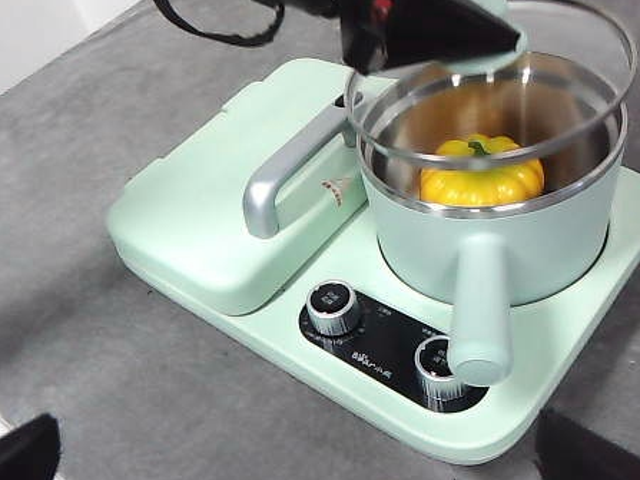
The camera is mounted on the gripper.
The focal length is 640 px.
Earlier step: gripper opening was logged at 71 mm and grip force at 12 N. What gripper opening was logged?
The logged gripper opening was 71 mm.
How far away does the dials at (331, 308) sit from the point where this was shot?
0.41 m.
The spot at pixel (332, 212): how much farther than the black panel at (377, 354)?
0.07 m.
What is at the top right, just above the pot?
A clear lid with a metal rim
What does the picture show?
A robot gripper is at a glass lid above a pot holding a yellow pumpkin-like vegetable, on a mint green cooking appliance on a grey surface.
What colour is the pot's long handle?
The pot's long handle is pale mint green.
